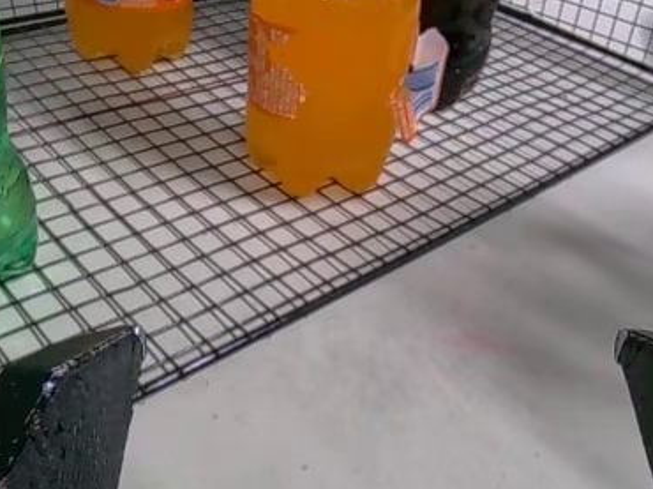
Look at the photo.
Q: what's the gap in depth from point column 170, row 182 to point column 205, row 62
A: The gap is 91 millimeters.
Q: What's the range from the camera to point column 567, row 177?
A: I'd estimate 318 millimeters.
Q: Depth estimate for point column 646, row 184, please.
A: About 318 millimeters.
Q: At what distance from the camera does point column 221, row 255 appear?
A: 245 millimeters from the camera.
Q: Which one is deeper in the image, point column 52, row 221 or point column 78, row 318?
A: Point column 52, row 221, I'd say.
Q: What is the true 3D distance from point column 170, row 182 to point column 78, row 318?
A: Straight line: 82 millimeters.
